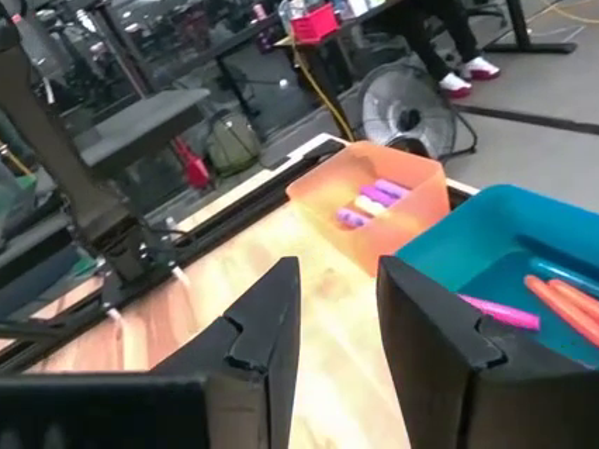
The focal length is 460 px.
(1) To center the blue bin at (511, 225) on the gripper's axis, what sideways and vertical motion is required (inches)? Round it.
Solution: Move the gripper 7 inches right and 4 inches down.
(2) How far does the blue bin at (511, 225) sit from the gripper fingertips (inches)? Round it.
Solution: My estimate: 13 inches.
